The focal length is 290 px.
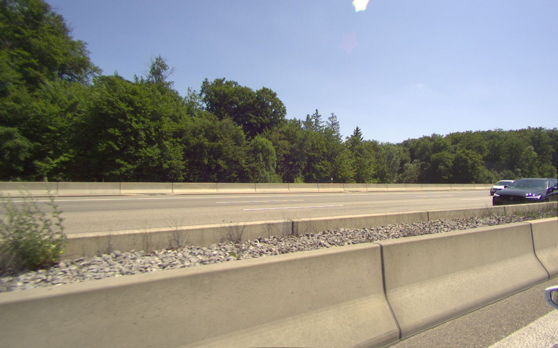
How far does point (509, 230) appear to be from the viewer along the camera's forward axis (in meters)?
4.31

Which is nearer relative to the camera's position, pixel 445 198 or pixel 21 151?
pixel 445 198

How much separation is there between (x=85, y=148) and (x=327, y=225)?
1450 inches

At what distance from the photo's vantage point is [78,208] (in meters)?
11.5

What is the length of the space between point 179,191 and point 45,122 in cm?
2412

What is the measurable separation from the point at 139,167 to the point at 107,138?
4548 mm

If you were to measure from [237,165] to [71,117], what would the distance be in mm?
22922

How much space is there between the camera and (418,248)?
3127 millimetres

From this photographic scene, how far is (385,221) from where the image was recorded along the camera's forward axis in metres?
5.59

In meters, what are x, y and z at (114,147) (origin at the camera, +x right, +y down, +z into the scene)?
(-19.30, -3.19, 33.05)

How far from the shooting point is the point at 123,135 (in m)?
32.8

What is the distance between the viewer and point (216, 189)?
23673 mm

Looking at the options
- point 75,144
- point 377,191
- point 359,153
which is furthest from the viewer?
point 359,153

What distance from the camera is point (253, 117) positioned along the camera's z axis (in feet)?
227

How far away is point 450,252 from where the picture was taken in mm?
3412

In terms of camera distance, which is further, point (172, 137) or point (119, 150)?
point (172, 137)

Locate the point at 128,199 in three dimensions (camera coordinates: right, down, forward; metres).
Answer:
(-8.28, 1.22, 15.56)

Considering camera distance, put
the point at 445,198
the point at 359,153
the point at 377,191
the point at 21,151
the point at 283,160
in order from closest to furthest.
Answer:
the point at 445,198 → the point at 377,191 → the point at 21,151 → the point at 283,160 → the point at 359,153

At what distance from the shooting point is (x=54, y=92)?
33.6 metres

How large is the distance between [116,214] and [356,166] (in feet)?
223

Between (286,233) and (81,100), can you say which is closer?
(286,233)

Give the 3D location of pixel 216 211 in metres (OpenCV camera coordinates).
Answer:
(-2.55, 1.33, 11.29)

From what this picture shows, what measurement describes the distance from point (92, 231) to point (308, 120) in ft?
225
